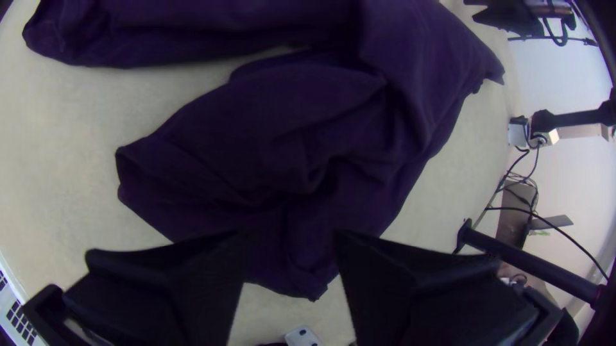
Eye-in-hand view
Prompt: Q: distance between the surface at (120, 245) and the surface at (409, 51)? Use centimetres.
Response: 23.9

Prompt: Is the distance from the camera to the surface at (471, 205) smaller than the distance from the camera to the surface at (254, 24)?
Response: no

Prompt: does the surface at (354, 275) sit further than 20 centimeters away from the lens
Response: no

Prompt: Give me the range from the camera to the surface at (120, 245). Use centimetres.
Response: 12.5

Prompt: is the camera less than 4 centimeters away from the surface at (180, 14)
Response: no

